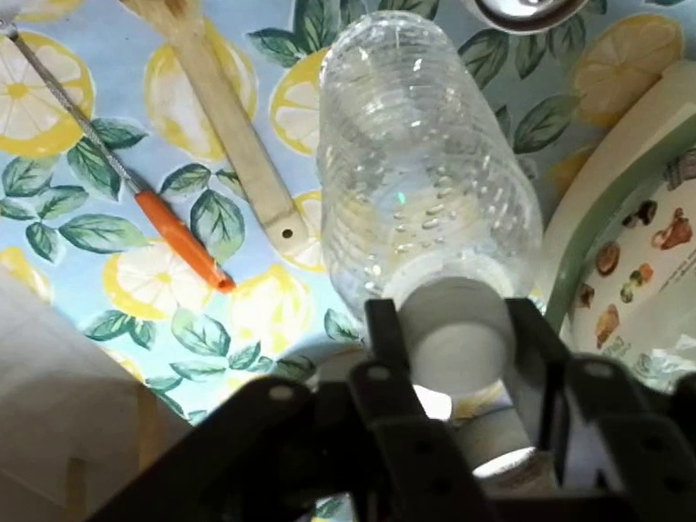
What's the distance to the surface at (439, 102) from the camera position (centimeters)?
21.3
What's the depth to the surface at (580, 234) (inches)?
16.6
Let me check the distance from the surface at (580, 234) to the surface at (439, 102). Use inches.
9.4
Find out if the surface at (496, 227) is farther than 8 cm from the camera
yes
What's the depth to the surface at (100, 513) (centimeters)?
8.9
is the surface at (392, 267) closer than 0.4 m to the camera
yes
